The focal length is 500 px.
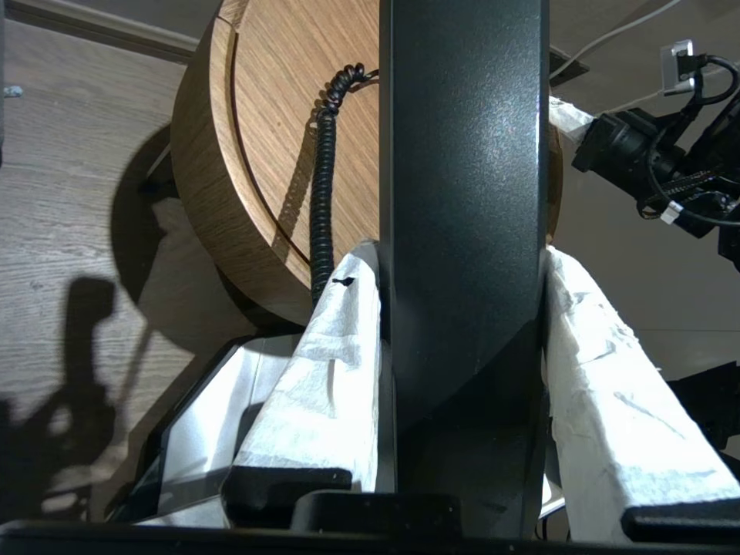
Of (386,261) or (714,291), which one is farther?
(714,291)

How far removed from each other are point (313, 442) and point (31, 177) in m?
0.932

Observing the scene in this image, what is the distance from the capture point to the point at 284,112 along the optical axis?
0.427 m

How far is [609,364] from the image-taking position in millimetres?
69

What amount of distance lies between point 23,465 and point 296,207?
69.4 cm

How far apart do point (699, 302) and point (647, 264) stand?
13.4 centimetres

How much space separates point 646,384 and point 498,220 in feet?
0.128

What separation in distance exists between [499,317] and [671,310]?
101.4 cm

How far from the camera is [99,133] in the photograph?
87.1 cm

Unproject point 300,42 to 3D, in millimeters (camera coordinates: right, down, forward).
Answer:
(-59, -205, 444)

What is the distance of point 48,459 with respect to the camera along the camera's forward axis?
81.9 cm

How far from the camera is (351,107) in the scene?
1.527 ft

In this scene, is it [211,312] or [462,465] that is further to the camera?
[211,312]

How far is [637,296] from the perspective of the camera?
99.7 centimetres

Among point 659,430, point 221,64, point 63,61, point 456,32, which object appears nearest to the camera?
point 659,430

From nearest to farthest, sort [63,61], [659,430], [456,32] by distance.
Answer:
[659,430]
[456,32]
[63,61]

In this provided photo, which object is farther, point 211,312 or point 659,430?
point 211,312

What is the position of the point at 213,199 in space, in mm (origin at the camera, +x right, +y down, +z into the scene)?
(-128, -64, 426)

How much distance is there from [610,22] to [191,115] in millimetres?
748

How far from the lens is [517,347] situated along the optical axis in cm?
9.3

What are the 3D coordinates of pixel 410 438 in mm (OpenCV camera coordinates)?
(8, 31, 95)

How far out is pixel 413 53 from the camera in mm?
90

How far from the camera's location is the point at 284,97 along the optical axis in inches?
16.93
